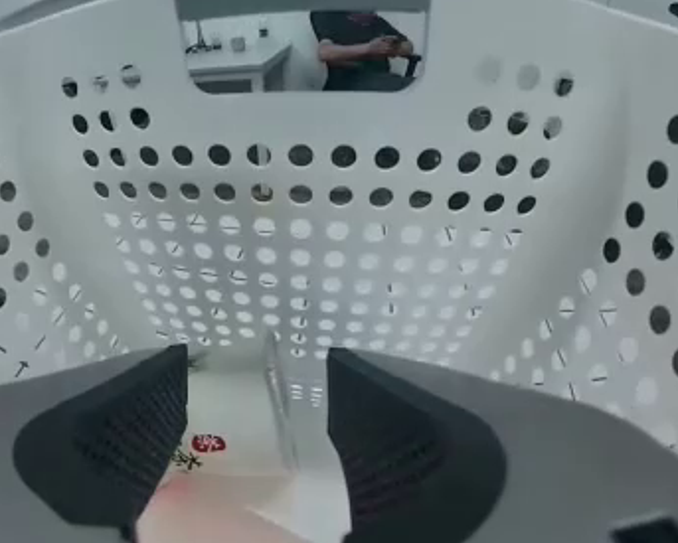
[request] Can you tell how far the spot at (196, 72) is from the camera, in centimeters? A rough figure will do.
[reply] 112 centimeters
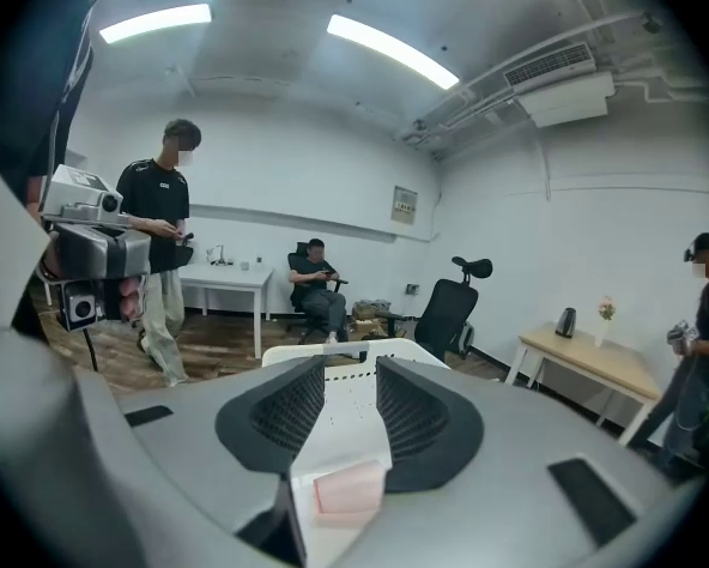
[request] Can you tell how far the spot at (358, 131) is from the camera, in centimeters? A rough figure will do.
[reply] 222 centimeters
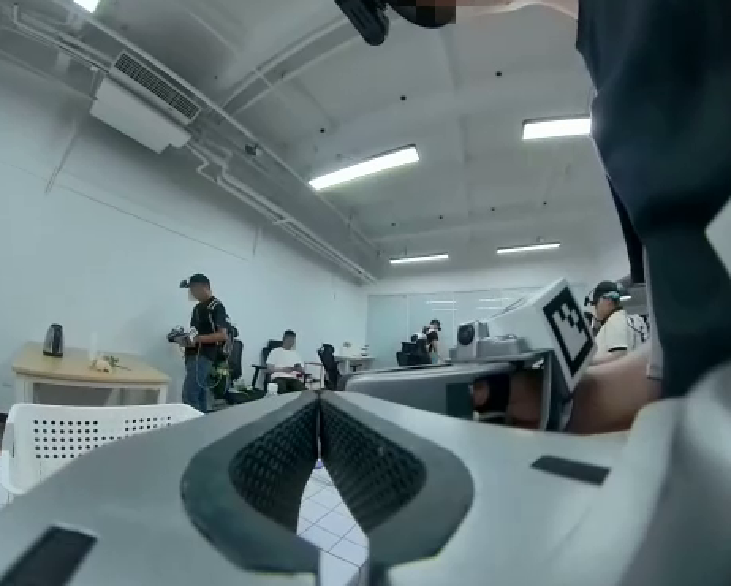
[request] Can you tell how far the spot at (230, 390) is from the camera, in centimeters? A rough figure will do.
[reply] 234 centimeters
